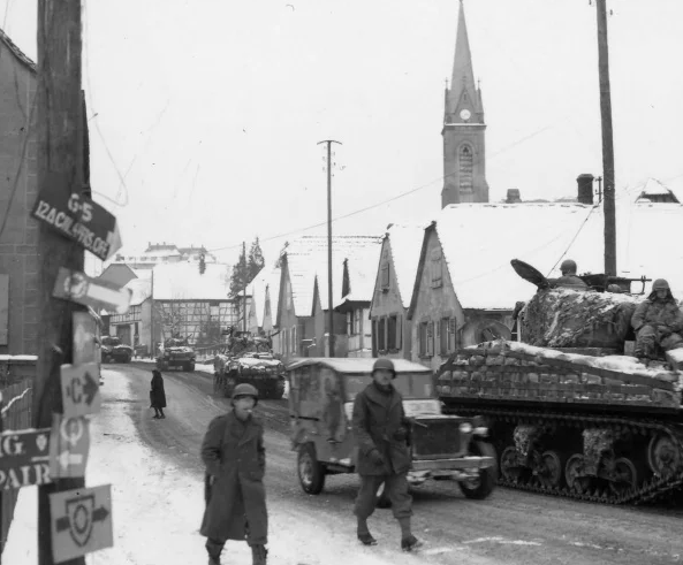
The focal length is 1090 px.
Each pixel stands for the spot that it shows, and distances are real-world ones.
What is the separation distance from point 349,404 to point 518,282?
2118cm

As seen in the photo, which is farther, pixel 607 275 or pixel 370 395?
pixel 607 275

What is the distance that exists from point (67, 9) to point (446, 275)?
3122 centimetres

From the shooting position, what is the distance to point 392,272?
141 feet

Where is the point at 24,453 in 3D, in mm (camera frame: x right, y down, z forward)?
(-1369, 742, 4728)

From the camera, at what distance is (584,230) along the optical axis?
35421 mm

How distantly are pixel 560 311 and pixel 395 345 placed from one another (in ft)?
89.4

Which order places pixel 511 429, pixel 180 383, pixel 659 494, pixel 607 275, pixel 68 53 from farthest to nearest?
pixel 180 383, pixel 607 275, pixel 511 429, pixel 659 494, pixel 68 53

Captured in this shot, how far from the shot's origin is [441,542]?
33.0 feet

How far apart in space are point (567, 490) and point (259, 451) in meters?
6.47

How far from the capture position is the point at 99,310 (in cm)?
545

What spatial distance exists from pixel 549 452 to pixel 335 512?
3.78m

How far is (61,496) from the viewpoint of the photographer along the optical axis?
4.85 meters

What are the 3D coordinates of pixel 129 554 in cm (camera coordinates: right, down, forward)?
(-183, 234, 941)

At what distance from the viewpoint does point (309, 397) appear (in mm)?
14223

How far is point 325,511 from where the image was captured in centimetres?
1220

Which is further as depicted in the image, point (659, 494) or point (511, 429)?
point (511, 429)

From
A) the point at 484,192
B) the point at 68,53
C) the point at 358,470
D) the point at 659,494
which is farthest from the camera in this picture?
the point at 484,192

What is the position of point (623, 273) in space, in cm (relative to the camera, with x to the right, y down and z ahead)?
(766, -25, 2937)

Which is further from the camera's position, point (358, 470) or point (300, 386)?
point (300, 386)

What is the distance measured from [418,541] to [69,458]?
5.62 metres

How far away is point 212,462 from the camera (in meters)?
8.66

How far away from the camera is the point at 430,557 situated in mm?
9289
